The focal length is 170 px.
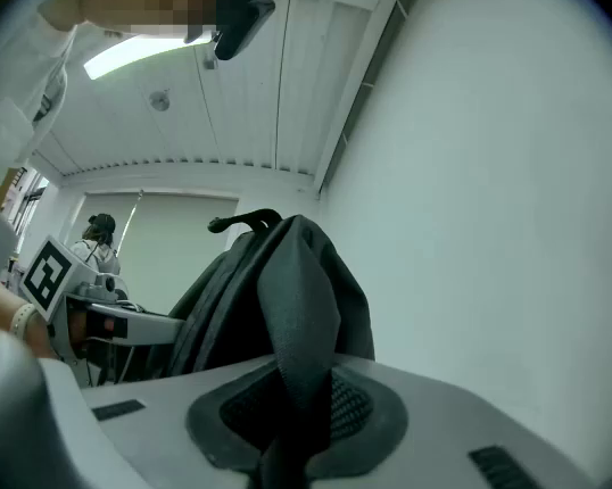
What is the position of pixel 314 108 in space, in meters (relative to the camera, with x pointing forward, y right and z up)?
(1.299, 0.075, 1.190)

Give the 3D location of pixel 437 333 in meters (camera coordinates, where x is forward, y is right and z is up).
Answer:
(0.341, 0.337, -0.222)

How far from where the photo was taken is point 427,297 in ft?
1.371

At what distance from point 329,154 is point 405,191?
3.877ft

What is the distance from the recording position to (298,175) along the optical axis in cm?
208.8

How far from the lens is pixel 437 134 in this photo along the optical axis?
46.4cm

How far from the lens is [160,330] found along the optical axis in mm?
123

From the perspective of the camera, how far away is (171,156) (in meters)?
1.752

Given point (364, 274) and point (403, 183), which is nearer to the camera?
point (403, 183)

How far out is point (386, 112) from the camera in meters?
0.846

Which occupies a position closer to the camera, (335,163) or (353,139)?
(353,139)

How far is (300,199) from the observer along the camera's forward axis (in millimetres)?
2058

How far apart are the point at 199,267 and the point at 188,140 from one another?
1.455 meters

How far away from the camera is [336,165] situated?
5.825 ft

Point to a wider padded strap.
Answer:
(296,314)

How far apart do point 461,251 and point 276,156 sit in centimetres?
195.3

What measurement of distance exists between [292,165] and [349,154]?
0.793m

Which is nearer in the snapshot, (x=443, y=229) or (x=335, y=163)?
(x=443, y=229)
